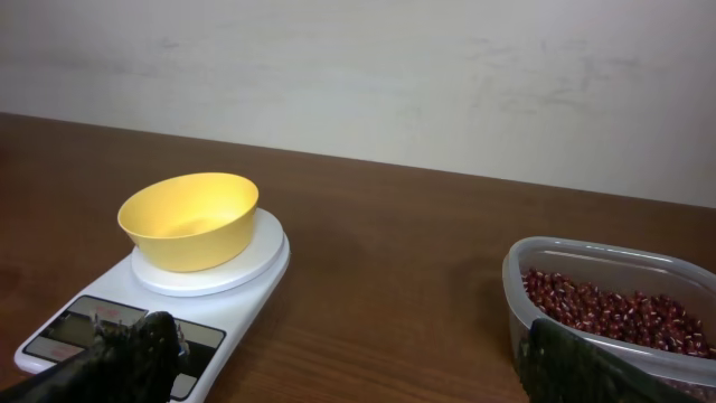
What's the camera depth reading for the point at [507, 312]?
33.8 centimetres

How far is the point at [659, 146] located from the point at [487, 216]?
27.6 centimetres

How far is the point at [667, 345] located from the point at [345, 209]?
35.0 centimetres

How far off is the point at [345, 209] from whoever took this picture?
49.8 centimetres

What's the z-distance of the point at [659, 146] from the camera?
51.4 centimetres

